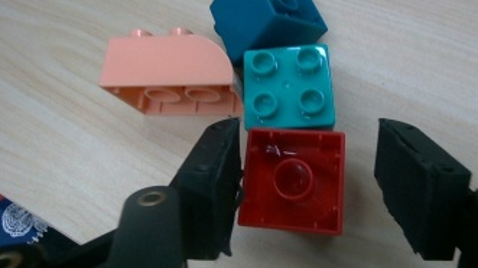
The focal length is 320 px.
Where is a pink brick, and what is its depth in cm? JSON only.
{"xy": [166, 71], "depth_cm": 10.6}
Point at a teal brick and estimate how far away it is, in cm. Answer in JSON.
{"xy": [288, 85], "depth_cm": 11.2}
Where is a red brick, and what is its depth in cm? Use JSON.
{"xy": [292, 182], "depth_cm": 10.5}
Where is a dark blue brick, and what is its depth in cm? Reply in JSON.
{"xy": [266, 6], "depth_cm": 11.2}
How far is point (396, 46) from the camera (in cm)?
13.4
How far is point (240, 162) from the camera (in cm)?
9.4
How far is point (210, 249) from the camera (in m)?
0.070
